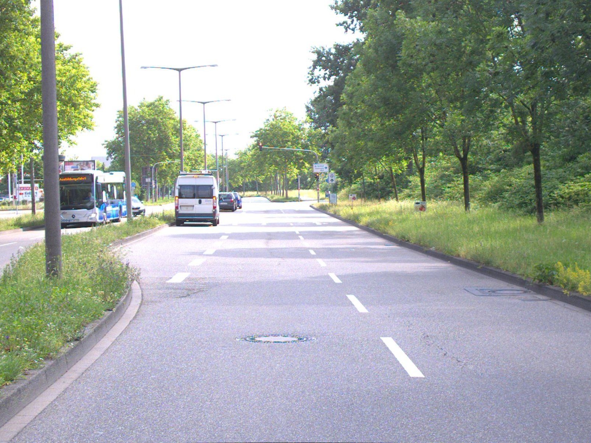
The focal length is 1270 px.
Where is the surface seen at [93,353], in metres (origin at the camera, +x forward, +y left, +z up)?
(12.01, 1.92, -1.24)

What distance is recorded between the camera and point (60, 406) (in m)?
9.40

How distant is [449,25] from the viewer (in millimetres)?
39322

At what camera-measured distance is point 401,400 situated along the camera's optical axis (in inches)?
383

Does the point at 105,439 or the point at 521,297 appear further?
the point at 521,297

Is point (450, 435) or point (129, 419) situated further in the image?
point (129, 419)

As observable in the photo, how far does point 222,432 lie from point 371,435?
39.0 inches

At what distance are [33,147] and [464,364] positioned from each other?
6143 centimetres

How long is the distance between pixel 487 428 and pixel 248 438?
168cm

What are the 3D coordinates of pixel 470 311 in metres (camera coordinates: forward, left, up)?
(17.16, -2.37, -1.21)

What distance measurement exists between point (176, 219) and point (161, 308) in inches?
1707

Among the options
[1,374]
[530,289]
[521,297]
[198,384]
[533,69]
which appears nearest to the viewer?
[1,374]

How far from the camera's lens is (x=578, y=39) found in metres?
24.6

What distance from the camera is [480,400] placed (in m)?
9.70

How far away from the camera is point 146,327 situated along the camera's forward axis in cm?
1495

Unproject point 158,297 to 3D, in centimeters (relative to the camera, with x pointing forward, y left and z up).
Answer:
(1940, 211, -115)

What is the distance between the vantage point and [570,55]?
24891 mm

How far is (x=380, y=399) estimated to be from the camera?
978cm

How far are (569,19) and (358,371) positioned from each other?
47.8 feet

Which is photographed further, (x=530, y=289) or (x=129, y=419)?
(x=530, y=289)

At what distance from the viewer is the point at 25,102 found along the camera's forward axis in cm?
5470

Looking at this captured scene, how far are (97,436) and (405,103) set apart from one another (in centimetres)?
4750

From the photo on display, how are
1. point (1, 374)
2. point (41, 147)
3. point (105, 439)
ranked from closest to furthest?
point (105, 439) < point (1, 374) < point (41, 147)
